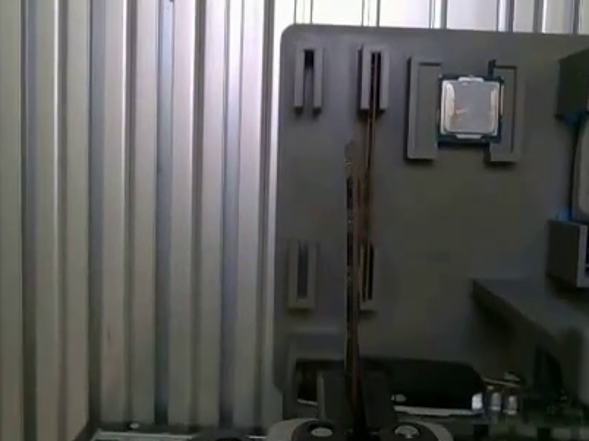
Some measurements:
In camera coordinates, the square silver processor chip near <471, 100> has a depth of 32 centimeters.
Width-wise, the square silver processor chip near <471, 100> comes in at 3 centimeters.
